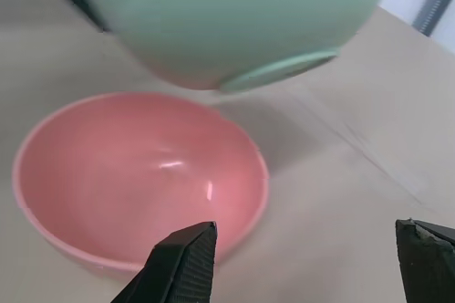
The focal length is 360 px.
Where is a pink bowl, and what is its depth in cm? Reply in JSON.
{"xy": [120, 170], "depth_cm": 25.5}
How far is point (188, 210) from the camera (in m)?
0.253
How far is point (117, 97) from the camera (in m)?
0.240
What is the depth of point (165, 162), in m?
0.268
